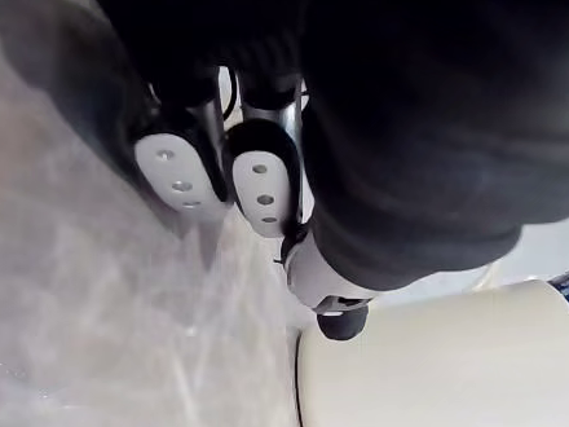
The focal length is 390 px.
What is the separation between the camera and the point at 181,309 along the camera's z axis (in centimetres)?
8.9

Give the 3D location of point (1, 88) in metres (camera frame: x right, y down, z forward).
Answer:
(-0.039, -0.017, 0.061)

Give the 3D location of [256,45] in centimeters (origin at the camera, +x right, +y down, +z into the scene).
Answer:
(-0.5, -3.0, 7.6)

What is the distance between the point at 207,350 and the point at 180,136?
50mm

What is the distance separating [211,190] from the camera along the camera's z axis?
0.329 feet

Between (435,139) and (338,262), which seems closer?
(435,139)

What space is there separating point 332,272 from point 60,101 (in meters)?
0.060

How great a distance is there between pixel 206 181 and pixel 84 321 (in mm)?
43

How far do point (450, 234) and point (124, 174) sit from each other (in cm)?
6.6

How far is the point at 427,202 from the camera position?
0.197 feet

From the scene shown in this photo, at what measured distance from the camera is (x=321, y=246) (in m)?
0.086

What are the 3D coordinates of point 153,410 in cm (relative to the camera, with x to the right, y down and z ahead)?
(-2.4, 3.7, 7.3)

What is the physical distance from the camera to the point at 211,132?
0.310 ft

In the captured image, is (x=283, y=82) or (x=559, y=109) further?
(x=283, y=82)

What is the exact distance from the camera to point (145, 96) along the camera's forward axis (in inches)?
3.52

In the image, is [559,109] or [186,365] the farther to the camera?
[186,365]

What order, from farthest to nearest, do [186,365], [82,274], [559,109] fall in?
1. [186,365]
2. [82,274]
3. [559,109]

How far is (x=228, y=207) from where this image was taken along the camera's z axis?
117 millimetres

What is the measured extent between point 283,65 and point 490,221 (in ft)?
0.159

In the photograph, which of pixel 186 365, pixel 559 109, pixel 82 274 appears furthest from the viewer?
pixel 186 365

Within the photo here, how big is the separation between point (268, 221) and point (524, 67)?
0.241 feet

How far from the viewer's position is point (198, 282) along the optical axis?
0.098 m

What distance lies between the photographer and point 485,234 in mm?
63
